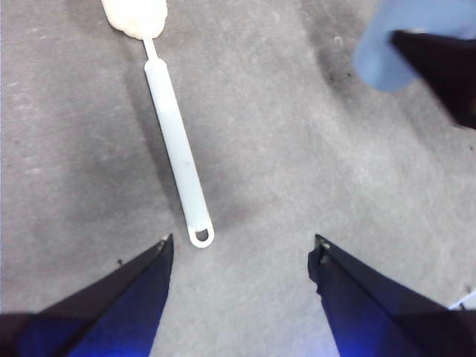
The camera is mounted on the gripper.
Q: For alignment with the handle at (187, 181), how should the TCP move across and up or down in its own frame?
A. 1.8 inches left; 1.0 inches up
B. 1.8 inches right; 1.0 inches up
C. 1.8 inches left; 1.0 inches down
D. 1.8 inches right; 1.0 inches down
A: C
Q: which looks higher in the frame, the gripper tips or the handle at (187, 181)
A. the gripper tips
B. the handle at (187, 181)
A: B
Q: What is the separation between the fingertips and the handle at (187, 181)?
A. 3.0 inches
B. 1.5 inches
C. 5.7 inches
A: C
